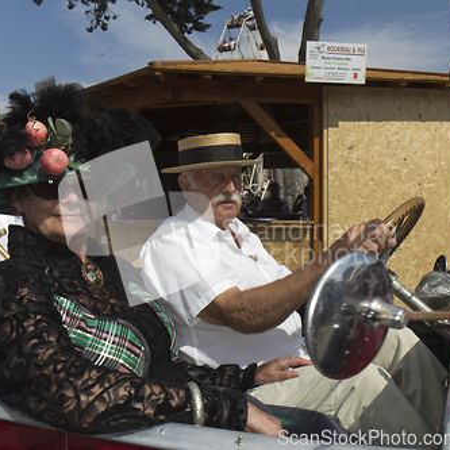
how about the straw boater hat at (210,153), is it farther than 60 cm from the camera
Return a boolean.
=> true
Would you say the spot at pixel (143,139) is behind the woman at (85,296), depth-wise, from the camera's view? Return a boolean.
=> true
how far away is the woman at (85,296) from the eyeglasses at (66,187)
=> 23.7 cm
Let me know the depth of the eyeglasses at (66,187).
=> 116.8 cm
Does the camera see the spot at pixel (60,289) at a greater distance than the spot at pixel (341,297)? Return a boolean.
=> true
